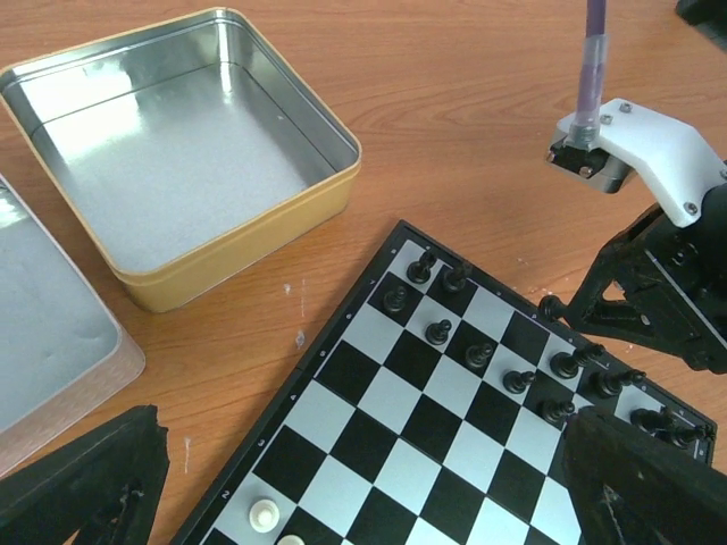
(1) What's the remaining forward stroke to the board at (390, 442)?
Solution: 13.2 centimeters
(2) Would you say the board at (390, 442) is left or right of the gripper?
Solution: right
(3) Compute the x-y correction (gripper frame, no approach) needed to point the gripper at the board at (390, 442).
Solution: 1.6 centimeters right, 13.6 centimeters down
